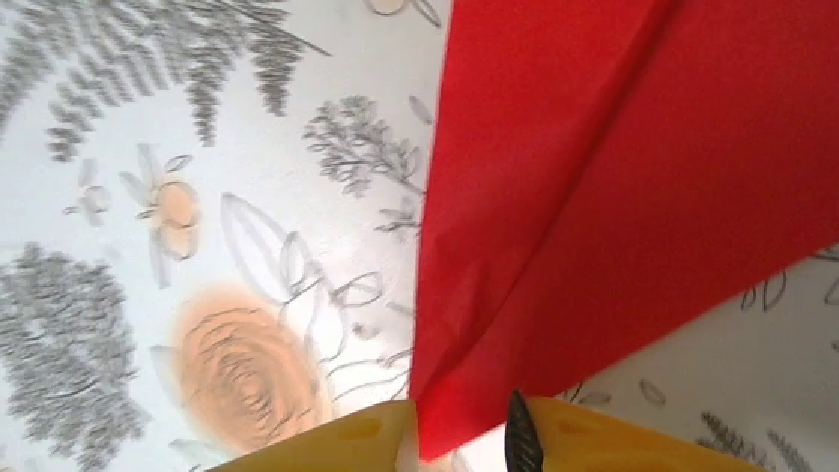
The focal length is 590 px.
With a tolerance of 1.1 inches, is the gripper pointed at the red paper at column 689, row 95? No
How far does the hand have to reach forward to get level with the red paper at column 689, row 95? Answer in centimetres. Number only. 1.8
